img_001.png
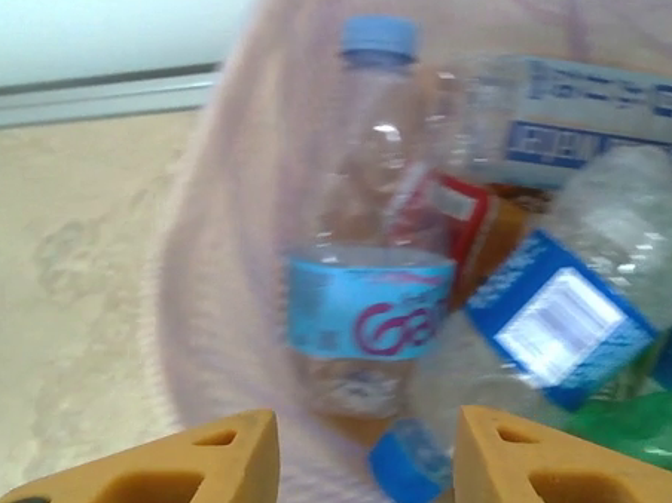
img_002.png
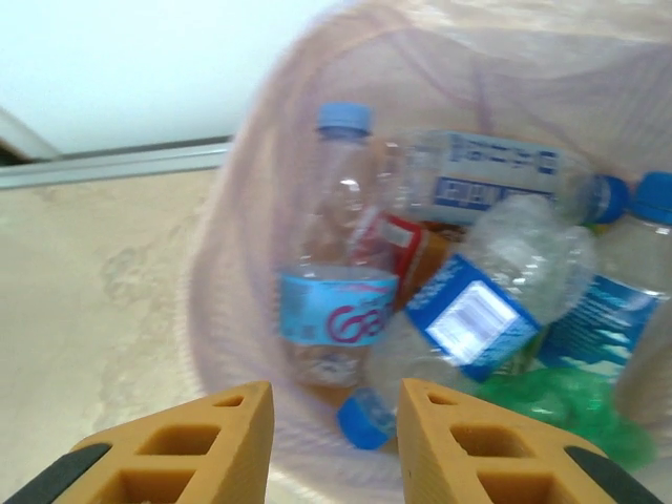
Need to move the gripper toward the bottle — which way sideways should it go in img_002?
right
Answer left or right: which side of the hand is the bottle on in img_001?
right
